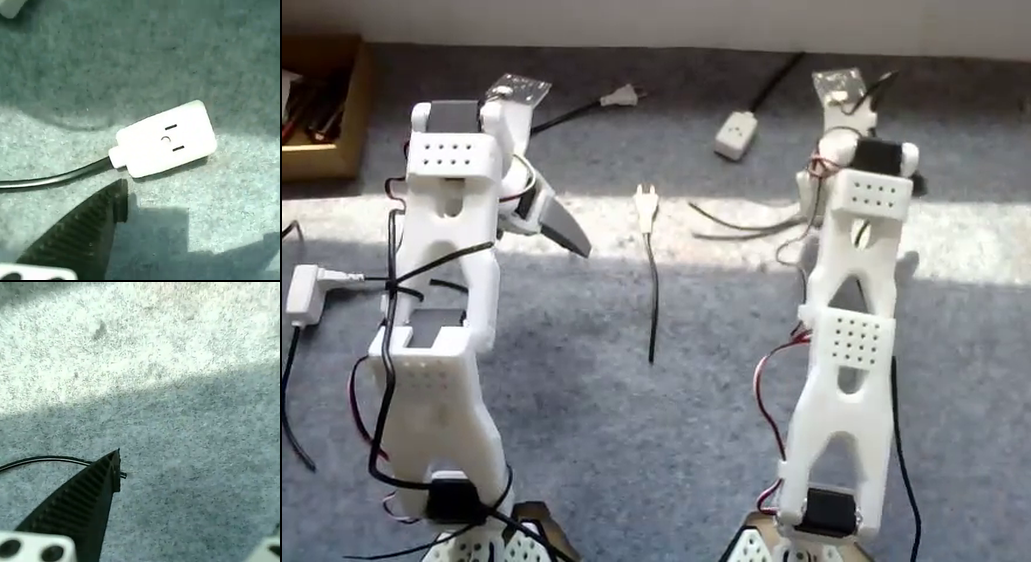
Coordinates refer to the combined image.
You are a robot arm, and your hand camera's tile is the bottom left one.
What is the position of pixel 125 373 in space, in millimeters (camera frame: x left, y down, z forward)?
(9, -30, 164)

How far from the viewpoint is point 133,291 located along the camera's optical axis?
0.478 feet

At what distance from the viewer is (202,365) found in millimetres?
162

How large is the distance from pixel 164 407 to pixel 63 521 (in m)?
0.105

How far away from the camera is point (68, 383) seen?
0.167 m

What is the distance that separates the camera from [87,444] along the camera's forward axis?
7.27 inches

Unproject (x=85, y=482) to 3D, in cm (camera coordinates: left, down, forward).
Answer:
(2.2, 2.4, 10.5)

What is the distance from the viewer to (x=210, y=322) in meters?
0.152

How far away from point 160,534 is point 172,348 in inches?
5.90

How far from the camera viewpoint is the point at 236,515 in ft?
0.688

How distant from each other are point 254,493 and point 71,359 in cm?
16.2

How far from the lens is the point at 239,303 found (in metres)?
0.148

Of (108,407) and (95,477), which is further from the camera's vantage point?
(108,407)

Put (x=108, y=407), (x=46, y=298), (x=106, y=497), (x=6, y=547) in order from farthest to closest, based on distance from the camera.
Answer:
(x=108, y=407) > (x=46, y=298) > (x=106, y=497) > (x=6, y=547)

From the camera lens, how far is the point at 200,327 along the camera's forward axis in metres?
0.153

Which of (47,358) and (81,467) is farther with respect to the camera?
(81,467)

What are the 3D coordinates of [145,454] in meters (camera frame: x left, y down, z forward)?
(-0.004, 0.023, 0.187)

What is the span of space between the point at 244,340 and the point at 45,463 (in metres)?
0.155

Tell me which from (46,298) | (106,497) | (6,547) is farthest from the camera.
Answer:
(46,298)

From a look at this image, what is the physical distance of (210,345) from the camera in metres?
0.157

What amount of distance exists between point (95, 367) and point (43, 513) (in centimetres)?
9.9

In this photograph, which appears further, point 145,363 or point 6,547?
point 145,363

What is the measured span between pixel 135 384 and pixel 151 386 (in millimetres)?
10
